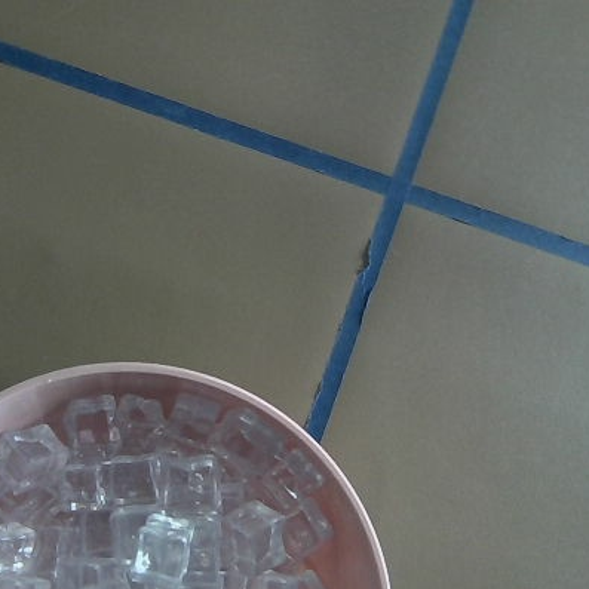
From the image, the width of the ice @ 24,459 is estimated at 3.1 cm.
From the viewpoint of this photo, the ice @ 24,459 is 29.8 cm away.
